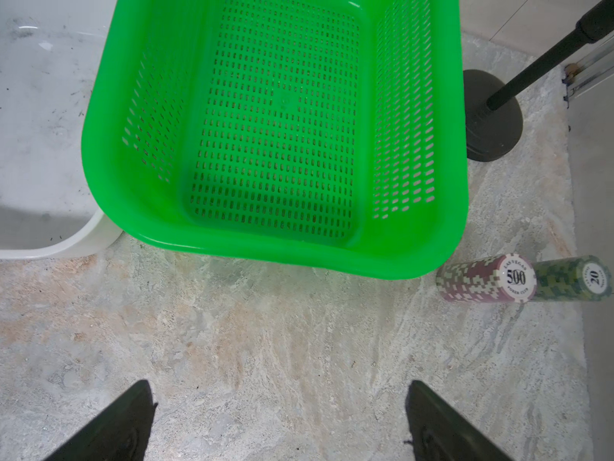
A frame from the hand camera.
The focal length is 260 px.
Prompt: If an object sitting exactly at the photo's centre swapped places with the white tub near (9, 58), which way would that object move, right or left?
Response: Left.

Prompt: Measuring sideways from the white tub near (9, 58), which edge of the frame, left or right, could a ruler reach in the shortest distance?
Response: Left.

